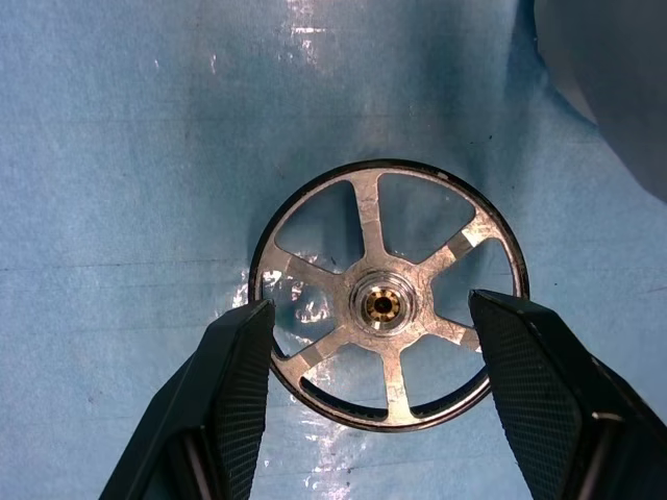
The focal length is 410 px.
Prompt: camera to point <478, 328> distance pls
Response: 4.1 in.

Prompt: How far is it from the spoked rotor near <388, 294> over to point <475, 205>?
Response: 1.4 in.

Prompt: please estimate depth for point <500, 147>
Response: 5.2 in.

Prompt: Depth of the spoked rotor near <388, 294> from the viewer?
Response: 4.8 in.

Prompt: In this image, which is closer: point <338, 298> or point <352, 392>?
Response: Point <338, 298>.

